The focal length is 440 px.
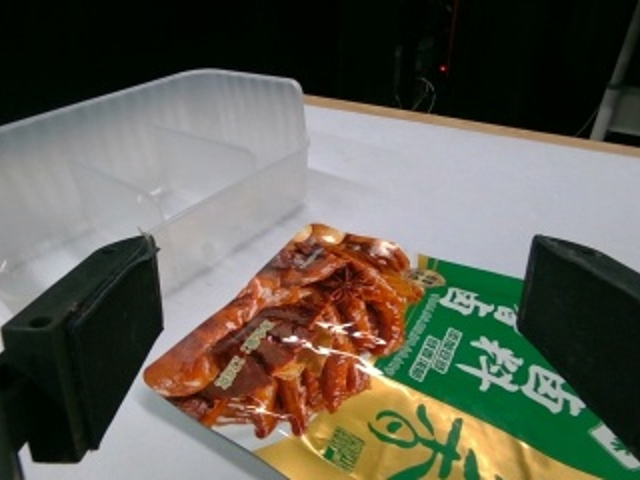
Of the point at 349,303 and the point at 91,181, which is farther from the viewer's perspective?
the point at 91,181

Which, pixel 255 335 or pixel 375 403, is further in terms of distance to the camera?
pixel 255 335

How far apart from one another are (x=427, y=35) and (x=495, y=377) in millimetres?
1944

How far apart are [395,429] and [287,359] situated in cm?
5.9

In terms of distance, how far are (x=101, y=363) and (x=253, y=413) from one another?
134mm

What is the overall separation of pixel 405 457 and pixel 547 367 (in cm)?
8.0

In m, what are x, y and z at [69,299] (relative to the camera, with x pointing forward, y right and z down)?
(0.067, -0.040, 0.009)

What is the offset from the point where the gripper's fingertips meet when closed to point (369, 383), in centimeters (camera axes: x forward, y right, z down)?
(8.4, 1.8, 5.8)

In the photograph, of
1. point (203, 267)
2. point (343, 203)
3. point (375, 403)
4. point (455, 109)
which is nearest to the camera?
point (375, 403)

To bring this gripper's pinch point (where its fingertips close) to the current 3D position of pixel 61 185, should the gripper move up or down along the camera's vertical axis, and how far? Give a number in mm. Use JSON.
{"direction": "up", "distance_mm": 47}

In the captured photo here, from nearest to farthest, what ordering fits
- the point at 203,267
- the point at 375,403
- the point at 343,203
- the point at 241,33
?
1. the point at 375,403
2. the point at 203,267
3. the point at 343,203
4. the point at 241,33

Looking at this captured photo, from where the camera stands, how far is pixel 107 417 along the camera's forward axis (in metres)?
0.071

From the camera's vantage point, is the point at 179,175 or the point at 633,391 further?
the point at 179,175

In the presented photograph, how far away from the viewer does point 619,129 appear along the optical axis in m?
1.476

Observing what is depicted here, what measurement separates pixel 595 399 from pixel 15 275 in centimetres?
34.2

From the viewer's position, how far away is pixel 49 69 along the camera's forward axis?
3.582 feet

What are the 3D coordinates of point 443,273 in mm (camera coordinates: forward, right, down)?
(262, 73, 20)

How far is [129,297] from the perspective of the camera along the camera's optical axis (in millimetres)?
80

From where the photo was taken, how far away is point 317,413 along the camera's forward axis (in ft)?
0.617

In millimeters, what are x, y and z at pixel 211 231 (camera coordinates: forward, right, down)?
(276, -70, -6)

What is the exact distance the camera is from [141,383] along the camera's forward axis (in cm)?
21.7

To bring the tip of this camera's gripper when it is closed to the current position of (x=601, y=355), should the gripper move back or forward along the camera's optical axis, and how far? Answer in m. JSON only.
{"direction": "back", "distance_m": 0.036}

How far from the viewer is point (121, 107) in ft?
1.099

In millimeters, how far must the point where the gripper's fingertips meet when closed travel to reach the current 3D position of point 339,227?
213

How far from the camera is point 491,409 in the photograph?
184 millimetres

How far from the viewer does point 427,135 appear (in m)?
0.460

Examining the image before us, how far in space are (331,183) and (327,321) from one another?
0.181 meters
